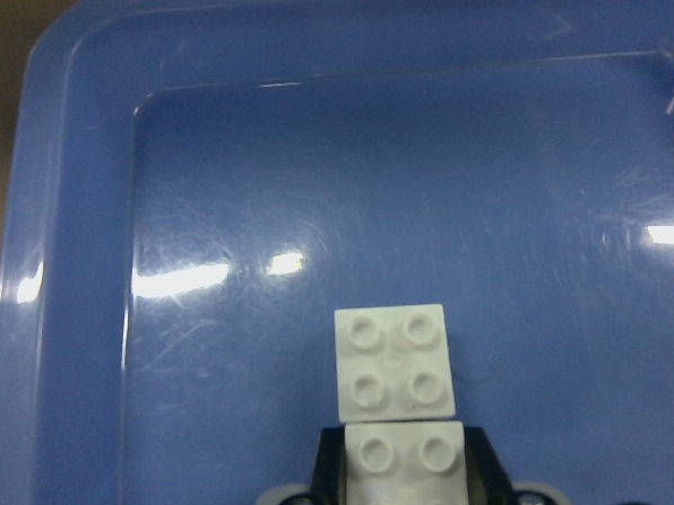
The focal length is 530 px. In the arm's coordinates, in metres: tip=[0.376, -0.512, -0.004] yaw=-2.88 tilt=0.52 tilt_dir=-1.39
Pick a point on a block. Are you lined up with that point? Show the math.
Block: at (391, 350)
Spot straight below the gripper: (401, 460)
Offset right in the picture ≈ -0.004 m
Offset up in the picture ≈ 0.027 m
Picture right, in the arm's axes = (cos(yaw), sin(yaw)) = (cos(-2.88), sin(-2.88)) = (-0.966, -0.259)
Picture up, in the arm's axes = (-sin(yaw), cos(yaw)) = (0.259, -0.966)
Move = offset right × picture right + offset up × picture up = -0.004 × (-0.966, -0.259) + 0.027 × (0.259, -0.966) = (0.011, -0.025) m
New position = tip + move = (0.376, -0.512) + (0.011, -0.025) = (0.387, -0.537) m
Distance to move = √(0.011² + (-0.025)²) = 0.027 m
Lined up (within 0.02 m)? 0.027 ≥ 0.02, so no
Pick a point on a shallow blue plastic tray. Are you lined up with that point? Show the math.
Shallow blue plastic tray: at (239, 170)
Spot straight below the gripper: (401, 460)
Offset right in the picture ≈ -0.055 m
Offset up in the picture ≈ 0.100 m
Picture right, in the arm's axes = (cos(yaw), sin(yaw)) = (cos(-2.88), sin(-2.88)) = (-0.966, -0.259)
Picture up, in the arm's axes = (-sin(yaw), cos(yaw)) = (0.259, -0.966)
Move = offset right × picture right + offset up × picture up = -0.055 × (-0.966, -0.259) + 0.100 × (0.259, -0.966) = (0.079, -0.082) m
New position = tip + move = (0.376, -0.512) + (0.079, -0.082) = (0.455, -0.594) m
Distance to move = √(0.079² + (-0.082)²) = 0.114 m
Lined up (within 0.02 m)? 0.114 ≥ 0.02, so no
